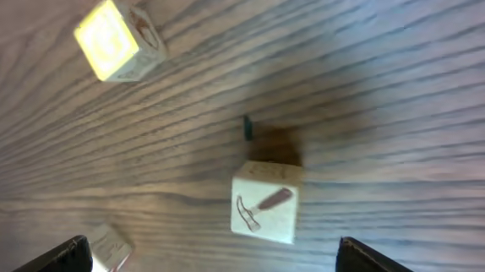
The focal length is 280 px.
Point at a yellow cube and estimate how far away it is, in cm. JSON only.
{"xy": [117, 38], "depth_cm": 13.7}
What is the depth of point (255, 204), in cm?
12.9
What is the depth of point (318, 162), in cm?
14.2
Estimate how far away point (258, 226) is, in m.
0.131
